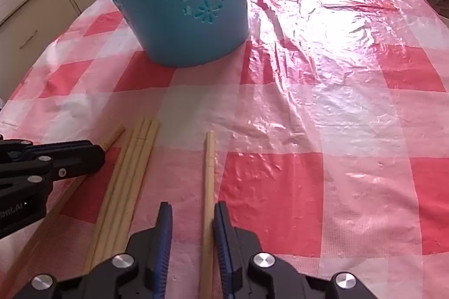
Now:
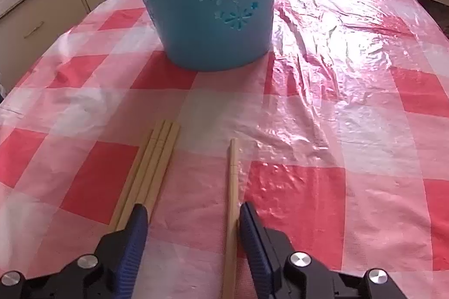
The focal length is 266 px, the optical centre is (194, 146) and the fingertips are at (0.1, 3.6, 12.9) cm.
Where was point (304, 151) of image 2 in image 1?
[280, 138]
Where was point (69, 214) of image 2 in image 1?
[62, 217]
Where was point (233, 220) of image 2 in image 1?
[209, 212]
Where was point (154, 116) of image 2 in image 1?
[135, 116]
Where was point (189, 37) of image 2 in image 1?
[164, 35]
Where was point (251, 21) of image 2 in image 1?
[222, 13]
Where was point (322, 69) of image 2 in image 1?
[300, 53]
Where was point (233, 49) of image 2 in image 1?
[207, 42]
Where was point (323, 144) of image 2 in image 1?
[299, 129]
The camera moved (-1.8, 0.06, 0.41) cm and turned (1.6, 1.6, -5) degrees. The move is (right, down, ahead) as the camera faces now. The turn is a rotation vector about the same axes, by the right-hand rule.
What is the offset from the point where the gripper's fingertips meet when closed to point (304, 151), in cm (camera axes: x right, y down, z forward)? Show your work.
In image 1: (280, 138)
Lens distortion: too large to triangulate
Estimated depth ≈ 14.5 cm
Right of the camera ≈ 6.4 cm
Down from the camera ≈ 0.3 cm
Offset = (right, down, depth) - fingertips = (6.4, 0.3, 14.5) - (0.1, 3.6, 12.9) = (6.3, -3.3, 1.6) cm
Between the fingers? no
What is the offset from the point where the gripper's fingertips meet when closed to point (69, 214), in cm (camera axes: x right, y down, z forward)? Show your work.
In image 1: (62, 217)
Lens distortion: too large to triangulate
Estimated depth ≈ 14.8 cm
Right of the camera ≈ -7.8 cm
Down from the camera ≈ 4.3 cm
Offset = (right, down, depth) - fingertips = (-7.8, 4.3, 14.8) - (0.1, 3.6, 12.9) = (-7.9, 0.7, 1.9) cm
Between the fingers? no
